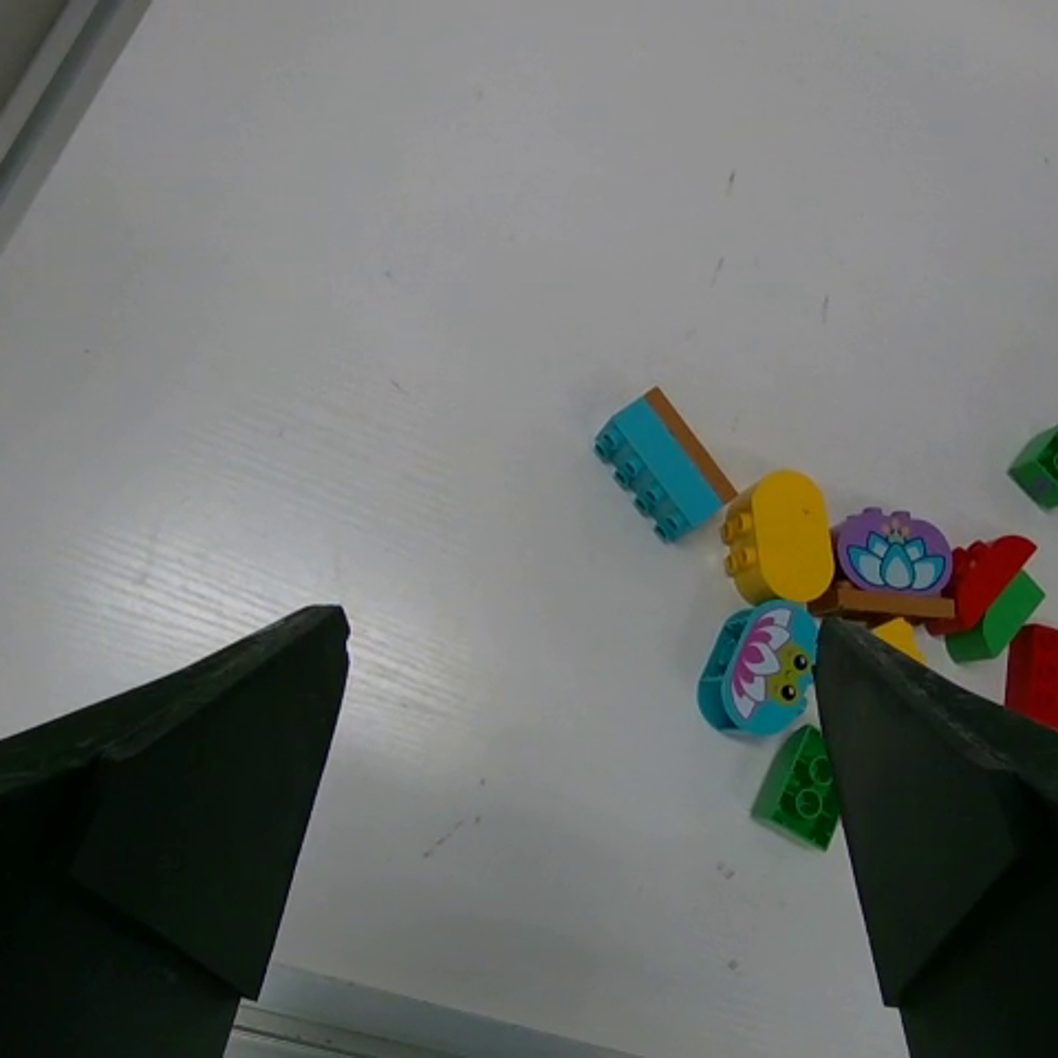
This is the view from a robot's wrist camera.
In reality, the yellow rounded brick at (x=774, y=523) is 5 centimeters wide.
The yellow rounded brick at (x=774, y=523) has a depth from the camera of 40 centimeters.
